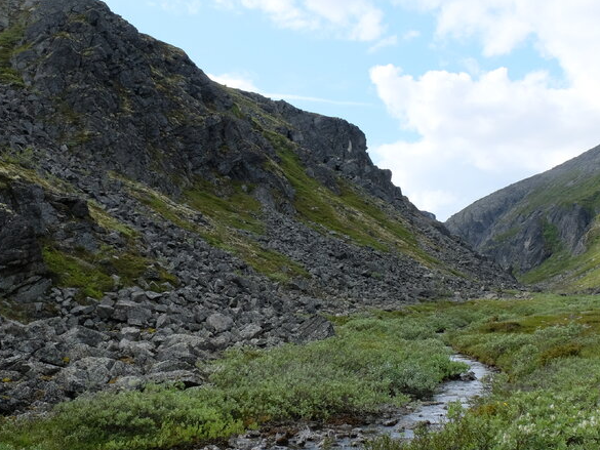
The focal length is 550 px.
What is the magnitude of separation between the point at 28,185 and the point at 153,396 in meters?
31.3

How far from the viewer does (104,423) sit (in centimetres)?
1993

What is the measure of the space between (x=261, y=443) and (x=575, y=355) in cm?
2279

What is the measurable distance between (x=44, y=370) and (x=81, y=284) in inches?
615

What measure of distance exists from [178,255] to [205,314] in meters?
15.4

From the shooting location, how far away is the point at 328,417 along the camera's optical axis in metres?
24.1

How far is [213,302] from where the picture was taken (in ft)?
159

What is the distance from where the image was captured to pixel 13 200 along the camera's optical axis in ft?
143

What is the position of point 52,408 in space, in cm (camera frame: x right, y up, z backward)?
(-898, -678, -2132)

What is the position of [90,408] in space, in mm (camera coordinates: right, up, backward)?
(-7365, -6578, -20546)

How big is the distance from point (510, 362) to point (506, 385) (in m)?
9.09

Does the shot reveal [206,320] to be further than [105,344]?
Yes

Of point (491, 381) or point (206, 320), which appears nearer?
point (491, 381)

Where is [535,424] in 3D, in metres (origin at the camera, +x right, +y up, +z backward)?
(6.01, -5.08, -13.42)

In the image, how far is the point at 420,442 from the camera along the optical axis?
13.5 m

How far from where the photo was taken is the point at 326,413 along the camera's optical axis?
24271mm

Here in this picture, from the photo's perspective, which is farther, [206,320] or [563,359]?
[206,320]

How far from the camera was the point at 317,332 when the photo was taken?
141 feet

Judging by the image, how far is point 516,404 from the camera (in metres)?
16.9

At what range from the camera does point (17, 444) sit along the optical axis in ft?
58.4

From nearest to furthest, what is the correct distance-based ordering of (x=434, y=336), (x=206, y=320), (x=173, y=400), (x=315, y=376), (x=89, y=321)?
(x=173, y=400), (x=315, y=376), (x=89, y=321), (x=206, y=320), (x=434, y=336)

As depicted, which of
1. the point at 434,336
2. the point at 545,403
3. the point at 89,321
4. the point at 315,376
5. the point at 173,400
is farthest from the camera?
the point at 434,336

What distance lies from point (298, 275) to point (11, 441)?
6084cm
